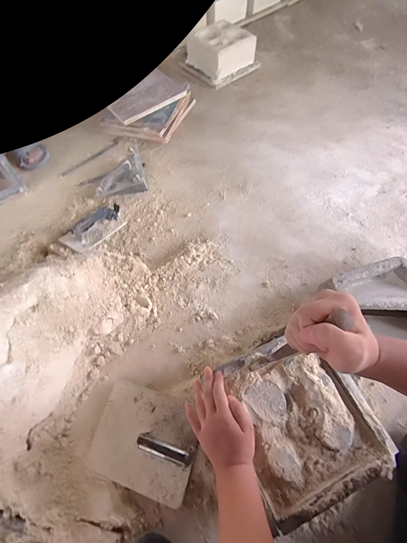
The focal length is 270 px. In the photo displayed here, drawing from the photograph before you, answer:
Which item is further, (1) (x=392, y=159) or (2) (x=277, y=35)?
(2) (x=277, y=35)

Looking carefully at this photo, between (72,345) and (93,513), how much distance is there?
300 mm

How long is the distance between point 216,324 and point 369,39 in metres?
1.337

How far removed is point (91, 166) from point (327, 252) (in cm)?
78.4

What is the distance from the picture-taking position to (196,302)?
0.664m

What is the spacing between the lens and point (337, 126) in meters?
0.879

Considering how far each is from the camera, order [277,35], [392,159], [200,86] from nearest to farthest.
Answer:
[392,159] < [200,86] < [277,35]

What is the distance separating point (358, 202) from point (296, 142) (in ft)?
0.897

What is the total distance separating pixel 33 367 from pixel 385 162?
3.430ft

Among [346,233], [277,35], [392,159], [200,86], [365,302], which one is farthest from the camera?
[277,35]

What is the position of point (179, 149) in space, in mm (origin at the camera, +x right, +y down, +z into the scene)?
(-79, -405, 887)

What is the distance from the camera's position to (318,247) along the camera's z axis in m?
0.713

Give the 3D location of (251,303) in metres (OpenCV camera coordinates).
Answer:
(0.117, 0.077, 0.658)

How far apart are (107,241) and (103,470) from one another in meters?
0.536

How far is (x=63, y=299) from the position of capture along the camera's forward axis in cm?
56.4

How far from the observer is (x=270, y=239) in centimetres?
72.5

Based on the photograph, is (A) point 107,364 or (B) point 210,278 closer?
(A) point 107,364

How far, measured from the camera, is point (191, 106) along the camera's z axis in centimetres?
95.9

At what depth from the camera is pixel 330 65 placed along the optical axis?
3.388 ft

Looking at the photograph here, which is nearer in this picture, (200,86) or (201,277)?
(201,277)

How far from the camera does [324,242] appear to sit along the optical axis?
2.355 feet

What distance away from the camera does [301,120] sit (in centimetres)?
88.9

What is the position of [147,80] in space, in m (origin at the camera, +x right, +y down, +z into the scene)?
(-0.193, -0.664, 0.931)
